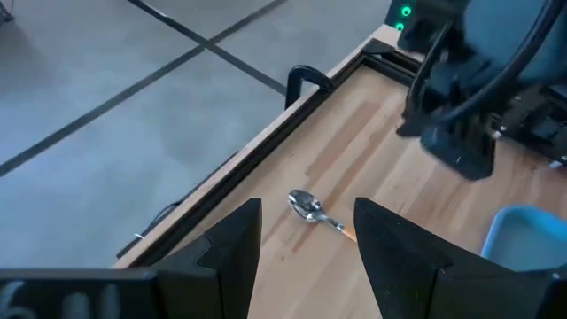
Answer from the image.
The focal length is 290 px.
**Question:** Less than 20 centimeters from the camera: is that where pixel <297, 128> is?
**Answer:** no

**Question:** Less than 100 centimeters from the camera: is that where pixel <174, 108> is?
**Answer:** no

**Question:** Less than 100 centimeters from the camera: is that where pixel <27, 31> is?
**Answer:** no

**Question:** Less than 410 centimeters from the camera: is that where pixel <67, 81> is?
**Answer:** yes

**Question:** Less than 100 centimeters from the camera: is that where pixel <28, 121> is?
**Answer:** no

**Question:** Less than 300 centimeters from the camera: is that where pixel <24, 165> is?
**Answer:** yes

